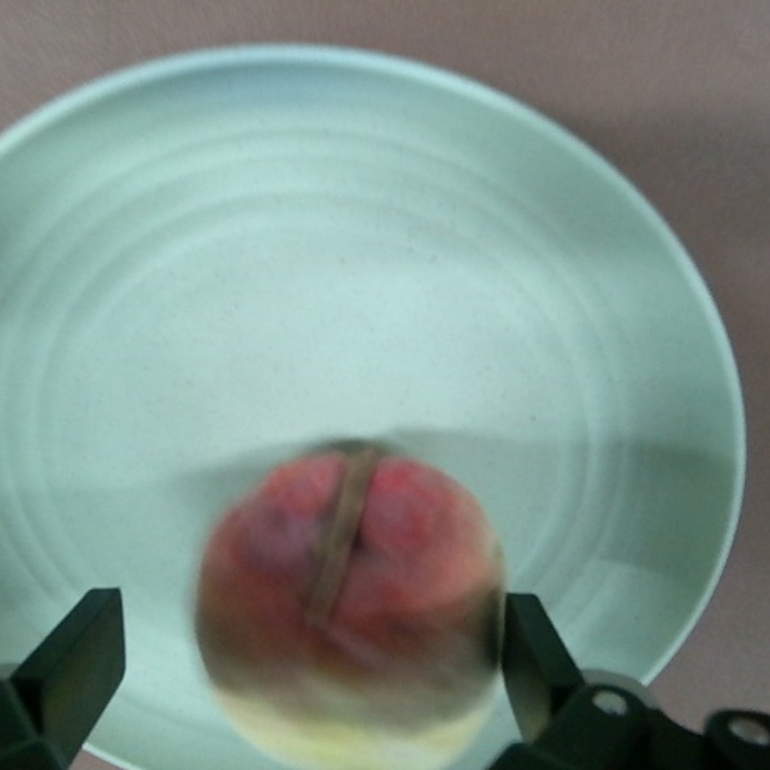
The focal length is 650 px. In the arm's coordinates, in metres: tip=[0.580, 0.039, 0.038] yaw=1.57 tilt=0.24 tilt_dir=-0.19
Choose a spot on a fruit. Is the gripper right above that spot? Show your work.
Fruit: pixel (348, 623)
Spot straight below the gripper: (319, 607)
Gap right in the image ≈ 0.009 m
Gap up in the image ≈ 0.013 m (measured parallel to the ground, though from here the point appears below the landing spot)
Image right, in the arm's axes = (cos(yaw), sin(yaw)) = (cos(1.57), sin(1.57)) = (0.001, 1.000)
Image up, in the arm's axes = (-sin(yaw), cos(yaw)) = (-1.000, 0.001)
Move = gap right × image right + gap up × image up = 0.009 × (0.001, 1.000) + 0.013 × (-1.000, 0.001) = (-0.013, 0.009) m
Target = tip + move = (0.580, 0.039) + (-0.013, 0.009) = (0.567, 0.048) m
Length of the move = √((-0.013)² + 0.009²) = 0.016 m
Lined up (within 0.02 m)? 0.016 < 0.02, so yes
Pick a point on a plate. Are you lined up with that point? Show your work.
Plate: pixel (229, 261)
Spot straight below the gripper: (319, 607)
Gap right in the image ≈ -0.024 m
Gap up in the image ≈ 0.081 m
Image right, in the arm's axes = (cos(yaw), sin(yaw)) = (cos(1.57), sin(1.57)) = (0.001, 1.000)
Image up, in the arm's axes = (-sin(yaw), cos(yaw)) = (-1.000, 0.001)
Move = gap right × image right + gap up × image up = -0.024 × (0.001, 1.000) + 0.081 × (-1.000, 0.001) = (-0.081, -0.024) m
Target = tip + move = (0.580, 0.039) + (-0.081, -0.024) = (0.499, 0.015) m
Length of the move = √((-0.081)² + (-0.024)²) = 0.084 m
Lined up (within 0.02 m)? 0.084 ≥ 0.02, so no
